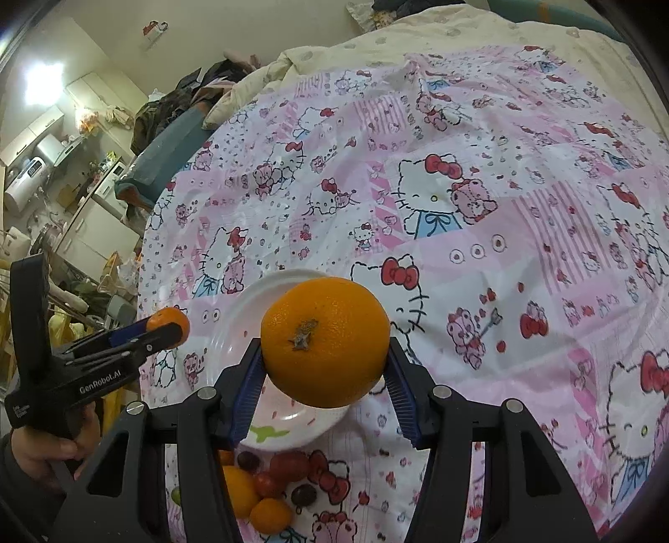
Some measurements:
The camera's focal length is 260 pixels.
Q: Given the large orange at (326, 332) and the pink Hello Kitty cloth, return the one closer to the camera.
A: large orange
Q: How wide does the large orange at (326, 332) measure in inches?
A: 2.1
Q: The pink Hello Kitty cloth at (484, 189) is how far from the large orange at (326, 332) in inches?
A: 9.6
